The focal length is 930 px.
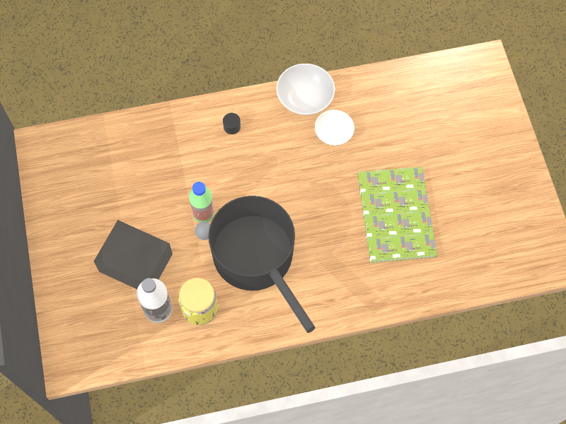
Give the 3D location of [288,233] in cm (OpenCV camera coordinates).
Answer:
(1.3, 5.2, 223.3)

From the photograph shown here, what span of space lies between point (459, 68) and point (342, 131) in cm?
36.6

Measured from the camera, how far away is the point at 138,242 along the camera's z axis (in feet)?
7.110

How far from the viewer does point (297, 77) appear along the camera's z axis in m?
2.416

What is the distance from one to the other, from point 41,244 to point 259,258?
52.9 centimetres

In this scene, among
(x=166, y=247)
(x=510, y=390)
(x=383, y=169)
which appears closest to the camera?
(x=510, y=390)

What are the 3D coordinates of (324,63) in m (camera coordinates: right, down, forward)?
(0.142, -0.508, 3.180)

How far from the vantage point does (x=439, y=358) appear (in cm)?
278.9

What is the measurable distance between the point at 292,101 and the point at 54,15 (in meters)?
1.245

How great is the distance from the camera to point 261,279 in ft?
6.984

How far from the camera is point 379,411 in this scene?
5.747 feet

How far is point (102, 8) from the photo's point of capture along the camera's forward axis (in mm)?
3257

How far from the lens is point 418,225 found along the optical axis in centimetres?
225.9

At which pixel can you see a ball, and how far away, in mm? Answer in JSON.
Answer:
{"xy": [202, 230], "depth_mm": 2216}

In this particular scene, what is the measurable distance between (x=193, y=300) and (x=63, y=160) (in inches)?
21.41

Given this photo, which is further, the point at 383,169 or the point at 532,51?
the point at 532,51

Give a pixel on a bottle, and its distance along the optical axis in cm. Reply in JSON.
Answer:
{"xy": [154, 300], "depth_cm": 204.3}

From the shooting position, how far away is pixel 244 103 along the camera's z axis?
239.9cm

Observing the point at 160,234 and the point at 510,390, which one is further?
the point at 160,234
